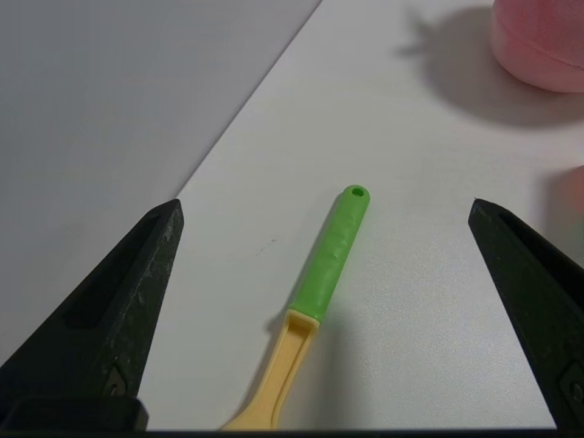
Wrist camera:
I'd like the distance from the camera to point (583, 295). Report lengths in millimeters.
81mm
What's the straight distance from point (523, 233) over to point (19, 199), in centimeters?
22.1cm
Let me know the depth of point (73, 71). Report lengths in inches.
9.5in
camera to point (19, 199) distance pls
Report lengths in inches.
7.8in
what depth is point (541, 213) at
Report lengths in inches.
8.0in
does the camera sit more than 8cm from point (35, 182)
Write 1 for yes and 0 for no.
1
